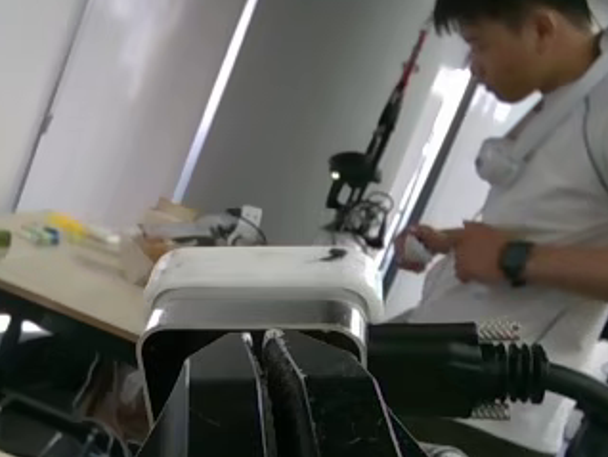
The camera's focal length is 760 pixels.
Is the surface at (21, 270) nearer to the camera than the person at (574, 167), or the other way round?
The person at (574, 167).
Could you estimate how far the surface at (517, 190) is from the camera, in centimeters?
Roughly 111.5cm.
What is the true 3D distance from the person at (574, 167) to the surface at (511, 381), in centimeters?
Roughly 99.6cm.
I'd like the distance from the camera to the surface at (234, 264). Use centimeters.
Roughly 13.7cm.
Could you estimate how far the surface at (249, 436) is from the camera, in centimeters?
Roughly 6.6cm.
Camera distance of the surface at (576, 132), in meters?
Roughly 1.084m.
